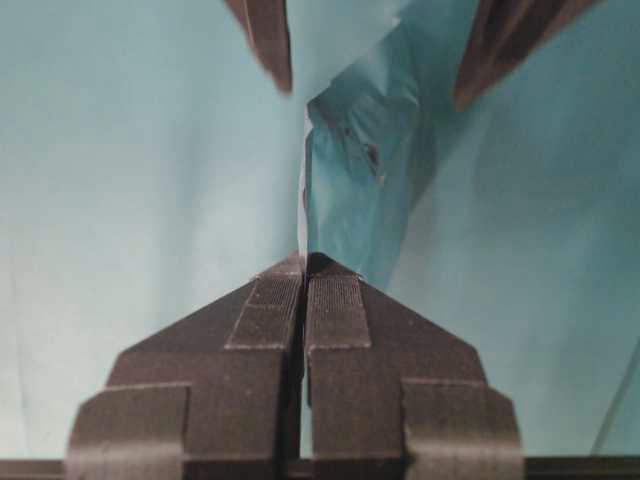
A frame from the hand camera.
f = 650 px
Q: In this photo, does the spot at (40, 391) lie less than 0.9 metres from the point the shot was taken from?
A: Yes.
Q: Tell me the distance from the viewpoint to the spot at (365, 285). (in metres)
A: Roughly 0.12 metres from the viewpoint.
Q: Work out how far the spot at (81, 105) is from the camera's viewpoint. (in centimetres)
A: 31 centimetres from the camera.
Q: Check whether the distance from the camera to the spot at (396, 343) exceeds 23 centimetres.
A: No.
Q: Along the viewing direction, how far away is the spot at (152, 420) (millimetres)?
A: It's about 79 millimetres away.
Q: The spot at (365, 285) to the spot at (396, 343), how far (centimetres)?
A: Straight line: 3 centimetres.
